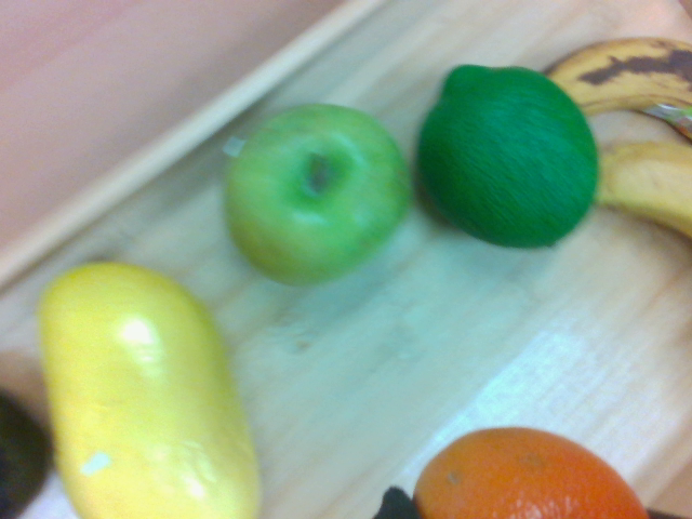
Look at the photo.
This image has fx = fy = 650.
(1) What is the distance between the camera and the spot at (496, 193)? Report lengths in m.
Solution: I'd say 0.251 meters.
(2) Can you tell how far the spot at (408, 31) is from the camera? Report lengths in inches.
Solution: 12.0 inches, roughly.
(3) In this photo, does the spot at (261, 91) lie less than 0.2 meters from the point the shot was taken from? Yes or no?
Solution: no
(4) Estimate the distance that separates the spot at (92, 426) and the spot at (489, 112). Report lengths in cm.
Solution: The distance is about 18.0 centimeters.
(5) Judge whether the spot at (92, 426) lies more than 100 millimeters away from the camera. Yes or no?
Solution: yes
